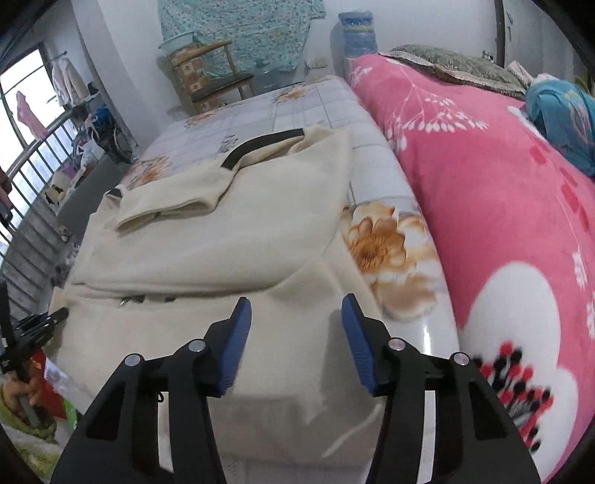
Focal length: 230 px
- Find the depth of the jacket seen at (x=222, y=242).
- 19.6 cm
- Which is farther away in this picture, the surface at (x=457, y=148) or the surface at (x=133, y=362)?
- the surface at (x=457, y=148)
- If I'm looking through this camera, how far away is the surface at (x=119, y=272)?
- 21.4 cm
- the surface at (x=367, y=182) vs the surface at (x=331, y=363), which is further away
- the surface at (x=367, y=182)
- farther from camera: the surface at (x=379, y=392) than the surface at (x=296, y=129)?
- no
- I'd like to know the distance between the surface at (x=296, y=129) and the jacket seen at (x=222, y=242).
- 18.4 cm
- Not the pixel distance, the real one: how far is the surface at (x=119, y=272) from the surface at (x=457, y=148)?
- 42.3 cm
